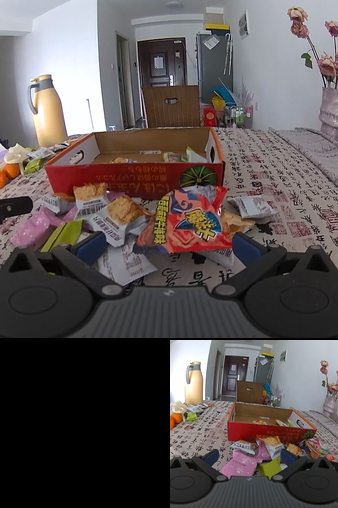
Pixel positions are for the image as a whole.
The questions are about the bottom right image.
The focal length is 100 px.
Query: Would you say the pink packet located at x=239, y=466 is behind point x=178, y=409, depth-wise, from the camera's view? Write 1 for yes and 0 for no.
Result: 0
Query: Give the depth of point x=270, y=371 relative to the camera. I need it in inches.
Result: 112.0
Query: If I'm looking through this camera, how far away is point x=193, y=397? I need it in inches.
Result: 21.5
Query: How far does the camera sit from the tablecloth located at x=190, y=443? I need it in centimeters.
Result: 25.0
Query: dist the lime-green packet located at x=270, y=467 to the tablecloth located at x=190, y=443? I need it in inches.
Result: 9.6
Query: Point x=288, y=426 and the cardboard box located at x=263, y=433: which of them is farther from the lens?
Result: point x=288, y=426
